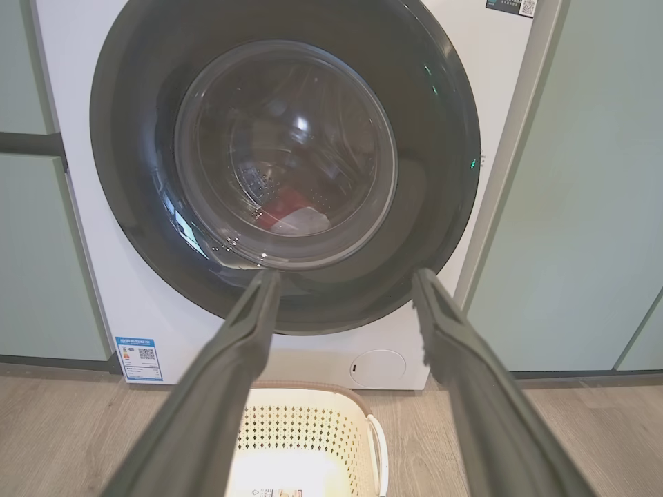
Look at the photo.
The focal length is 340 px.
Straight-line distance, the surface at (143, 404) to the surface at (368, 41)?
A: 235.2 centimeters
B: 131.8 centimeters
C: 419.8 centimeters
D: 73.8 centimeters
D
depth of the surface at (81, 99)
A: 42.5 centimeters
B: 29.2 centimeters
A
I'm trying to tell which is farther from the camera, the surface at (630, 373) or the surface at (590, 208).
A: the surface at (590, 208)
B: the surface at (630, 373)
B
Determine the additional camera distance of the surface at (91, 296) over the surface at (368, 41).
A: 10.5 centimeters
B: 20.7 centimeters
C: 5.4 centimeters
D: 40.6 centimeters
B
